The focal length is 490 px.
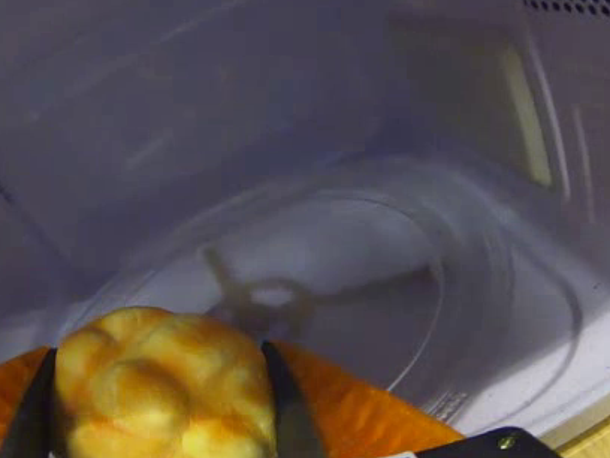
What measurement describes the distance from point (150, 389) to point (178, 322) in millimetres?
27

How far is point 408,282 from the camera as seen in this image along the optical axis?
23.1 centimetres

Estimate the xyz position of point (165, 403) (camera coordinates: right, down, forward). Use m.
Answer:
(-0.030, 0.048, 0.107)

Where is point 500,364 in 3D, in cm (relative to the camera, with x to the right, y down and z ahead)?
(8.1, 6.3, 17.9)

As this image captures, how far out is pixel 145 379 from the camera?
0.110 meters

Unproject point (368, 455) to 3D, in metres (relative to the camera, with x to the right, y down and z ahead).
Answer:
(0.016, 0.052, 0.089)

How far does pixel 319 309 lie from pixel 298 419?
5.19 inches

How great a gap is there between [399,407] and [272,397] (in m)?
0.034

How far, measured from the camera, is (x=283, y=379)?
0.416 ft

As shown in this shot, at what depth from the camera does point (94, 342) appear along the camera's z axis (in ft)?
0.401

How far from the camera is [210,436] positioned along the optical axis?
0.107 metres

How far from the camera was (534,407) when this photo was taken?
158 mm

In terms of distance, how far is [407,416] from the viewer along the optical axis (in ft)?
0.345

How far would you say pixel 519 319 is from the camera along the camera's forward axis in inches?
7.53

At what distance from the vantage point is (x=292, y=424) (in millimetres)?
109

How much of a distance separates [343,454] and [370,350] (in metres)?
0.123
